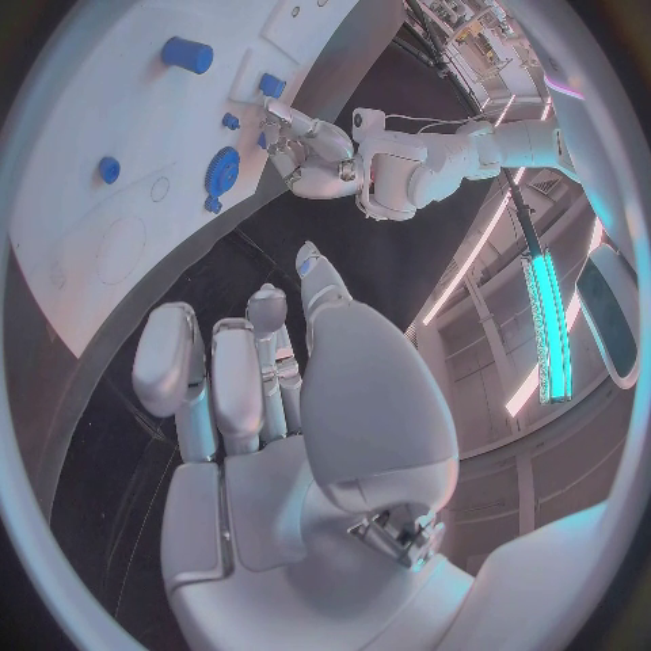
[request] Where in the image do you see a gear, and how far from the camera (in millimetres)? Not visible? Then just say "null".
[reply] (221, 170), 188 millimetres
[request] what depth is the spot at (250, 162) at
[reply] About 263 millimetres from the camera.
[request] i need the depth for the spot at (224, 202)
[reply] I'd say 274 millimetres.
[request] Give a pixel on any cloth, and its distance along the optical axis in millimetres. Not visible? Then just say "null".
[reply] null
